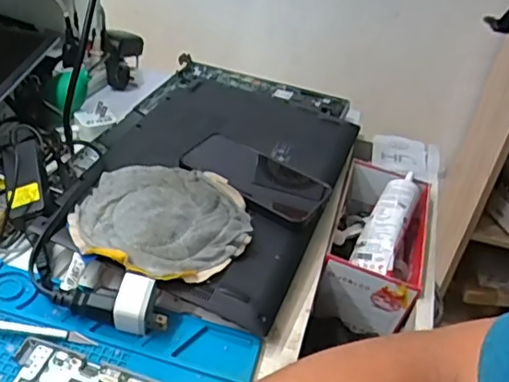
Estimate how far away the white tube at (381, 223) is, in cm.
61.0
